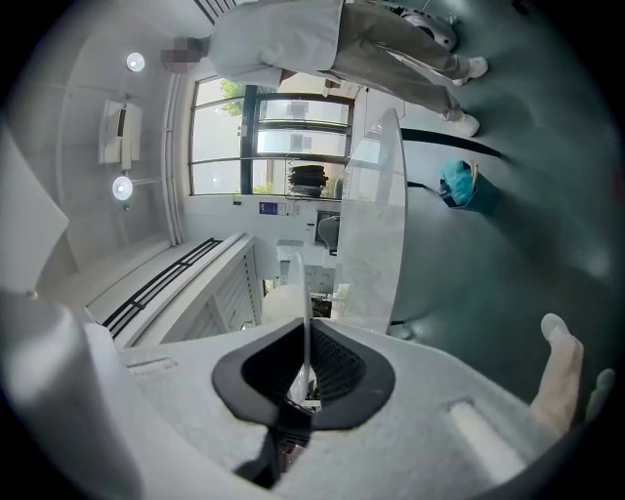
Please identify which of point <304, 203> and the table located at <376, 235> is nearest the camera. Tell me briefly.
That's the table located at <376, 235>.
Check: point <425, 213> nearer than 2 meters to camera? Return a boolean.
true
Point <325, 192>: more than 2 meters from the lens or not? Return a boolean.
true
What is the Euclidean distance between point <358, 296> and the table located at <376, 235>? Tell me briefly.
It's about 0.26 meters.
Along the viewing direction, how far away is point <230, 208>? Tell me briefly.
The depth is 3.59 meters.
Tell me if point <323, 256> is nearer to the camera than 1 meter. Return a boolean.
false
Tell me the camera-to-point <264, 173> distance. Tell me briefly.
About 3.46 meters from the camera.
